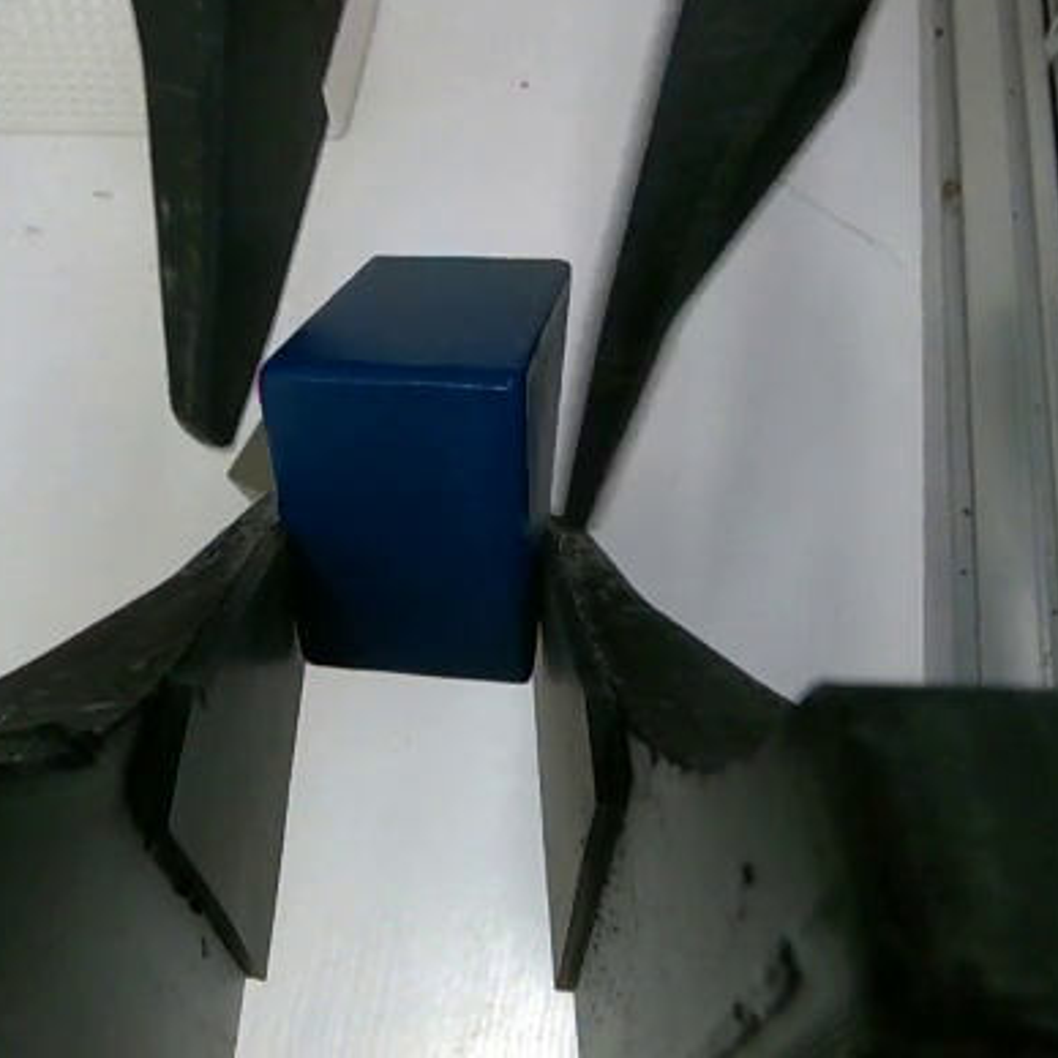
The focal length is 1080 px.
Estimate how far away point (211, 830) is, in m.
0.088
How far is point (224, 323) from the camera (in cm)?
11.9
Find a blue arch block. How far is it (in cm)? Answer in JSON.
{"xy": [413, 402], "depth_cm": 11.5}
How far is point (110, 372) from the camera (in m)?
0.466
